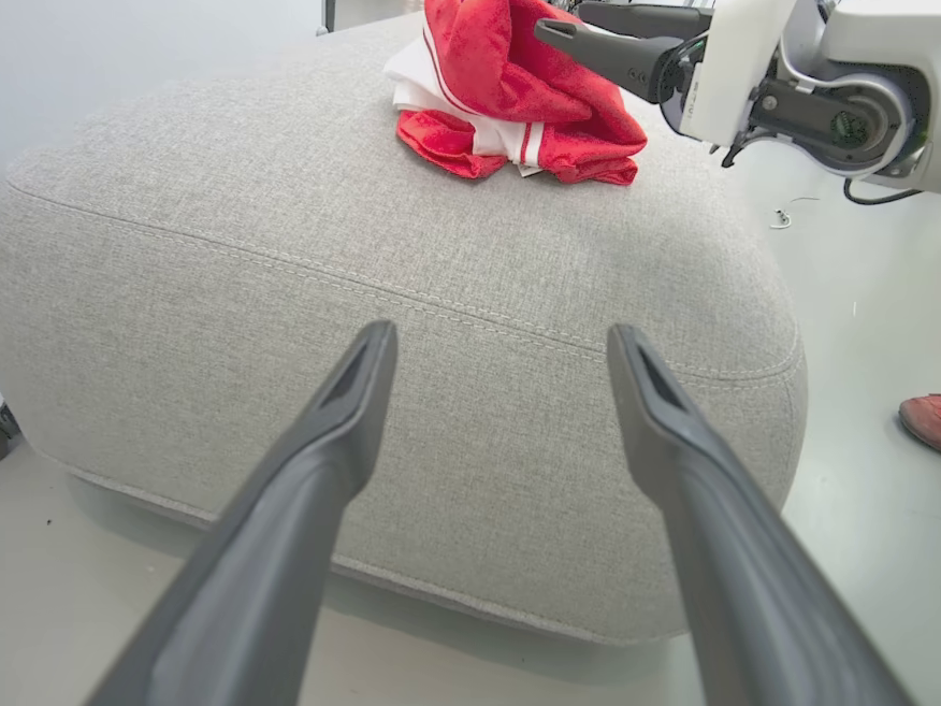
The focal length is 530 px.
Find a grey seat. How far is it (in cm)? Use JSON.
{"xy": [281, 242], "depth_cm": 28.5}
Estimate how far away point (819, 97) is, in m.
0.20
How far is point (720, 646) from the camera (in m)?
0.06
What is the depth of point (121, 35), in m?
0.70
